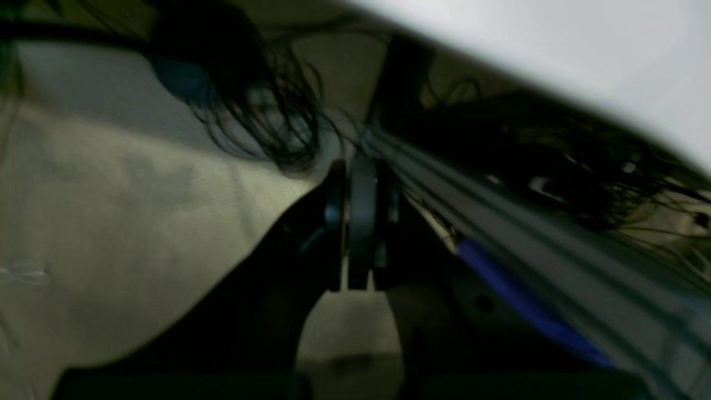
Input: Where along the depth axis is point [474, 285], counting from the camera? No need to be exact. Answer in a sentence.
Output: Along the camera's viewing axis, point [474, 285] is 7 cm out.
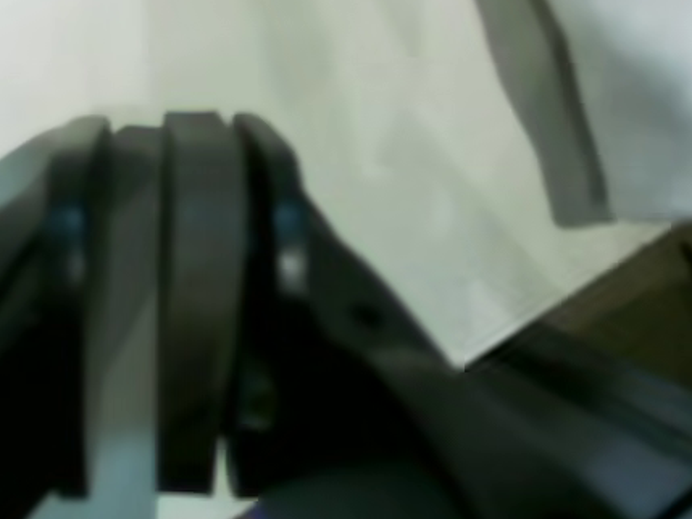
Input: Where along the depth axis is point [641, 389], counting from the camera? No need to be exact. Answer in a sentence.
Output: Along the camera's viewing axis, point [641, 389] is 23 cm out.
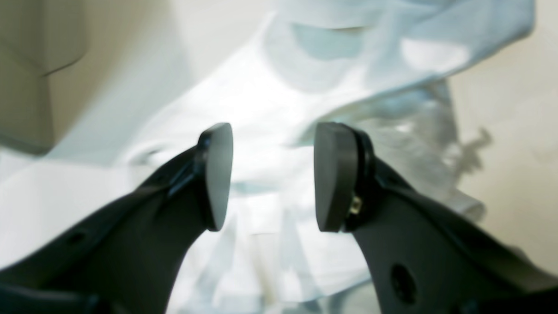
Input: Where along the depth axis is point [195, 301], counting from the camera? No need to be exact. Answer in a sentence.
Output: Along the camera's viewing axis, point [195, 301] is 22 cm out.
